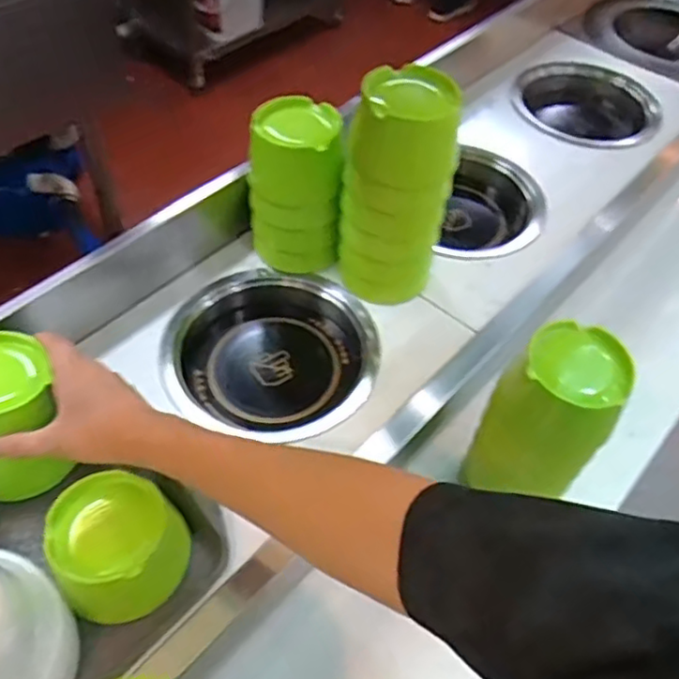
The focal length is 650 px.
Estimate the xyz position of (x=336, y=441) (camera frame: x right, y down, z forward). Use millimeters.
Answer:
(-3, 102, 653)

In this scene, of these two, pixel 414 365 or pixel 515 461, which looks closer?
pixel 515 461

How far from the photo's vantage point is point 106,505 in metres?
0.51

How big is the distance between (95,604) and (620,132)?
3.343 ft

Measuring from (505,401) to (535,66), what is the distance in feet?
2.31

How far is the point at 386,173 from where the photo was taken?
61.7 centimetres

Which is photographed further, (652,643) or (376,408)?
(376,408)

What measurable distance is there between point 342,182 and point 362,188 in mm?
42

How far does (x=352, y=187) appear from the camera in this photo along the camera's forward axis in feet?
2.16

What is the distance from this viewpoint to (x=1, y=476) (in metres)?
0.58

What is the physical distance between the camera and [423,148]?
0.59 metres

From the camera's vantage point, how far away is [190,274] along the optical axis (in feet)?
2.58

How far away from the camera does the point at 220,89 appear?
2070 mm

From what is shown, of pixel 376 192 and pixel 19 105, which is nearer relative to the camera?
pixel 376 192

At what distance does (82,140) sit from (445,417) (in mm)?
1366

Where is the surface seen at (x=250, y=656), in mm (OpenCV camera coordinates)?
(-87, 310, 640)

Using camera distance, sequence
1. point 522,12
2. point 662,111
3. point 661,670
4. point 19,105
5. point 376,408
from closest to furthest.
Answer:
point 661,670, point 376,408, point 662,111, point 522,12, point 19,105

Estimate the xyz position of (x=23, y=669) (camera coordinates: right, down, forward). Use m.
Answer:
(-0.222, 0.232, 0.460)

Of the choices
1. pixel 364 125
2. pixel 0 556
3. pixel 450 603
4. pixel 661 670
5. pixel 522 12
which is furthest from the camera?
pixel 522 12

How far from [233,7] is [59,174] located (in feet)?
2.92

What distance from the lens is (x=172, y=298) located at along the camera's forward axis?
0.78 m

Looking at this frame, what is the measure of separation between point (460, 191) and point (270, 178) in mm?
354

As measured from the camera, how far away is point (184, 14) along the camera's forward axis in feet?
7.38
